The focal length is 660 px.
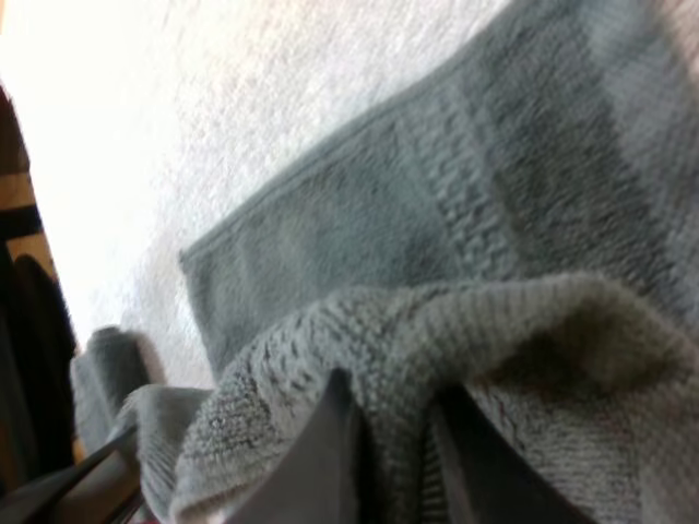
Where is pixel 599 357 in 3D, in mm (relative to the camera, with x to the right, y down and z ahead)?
(53, 19, 146)

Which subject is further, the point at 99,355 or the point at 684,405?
the point at 99,355

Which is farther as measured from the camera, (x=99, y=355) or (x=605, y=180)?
(x=99, y=355)

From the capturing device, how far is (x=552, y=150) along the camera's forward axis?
0.159 meters

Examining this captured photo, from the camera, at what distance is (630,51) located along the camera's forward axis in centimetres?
13.9

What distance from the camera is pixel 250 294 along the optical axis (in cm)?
29.9

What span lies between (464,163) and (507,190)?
0.64 inches

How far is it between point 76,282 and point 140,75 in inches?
10.72

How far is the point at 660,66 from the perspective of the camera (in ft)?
0.441

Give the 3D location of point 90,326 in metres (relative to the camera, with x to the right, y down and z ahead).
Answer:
(-0.226, 0.046, 0.567)

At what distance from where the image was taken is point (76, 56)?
0.432 metres

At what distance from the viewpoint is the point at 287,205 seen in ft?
0.852

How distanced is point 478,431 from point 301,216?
0.569 ft

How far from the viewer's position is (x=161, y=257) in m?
0.390

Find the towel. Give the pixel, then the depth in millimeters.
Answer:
(524, 198), 169 millimeters

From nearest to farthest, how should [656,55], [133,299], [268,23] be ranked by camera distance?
1. [656,55]
2. [268,23]
3. [133,299]

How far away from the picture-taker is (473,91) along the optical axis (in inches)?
6.85

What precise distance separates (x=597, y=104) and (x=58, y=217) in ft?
1.717
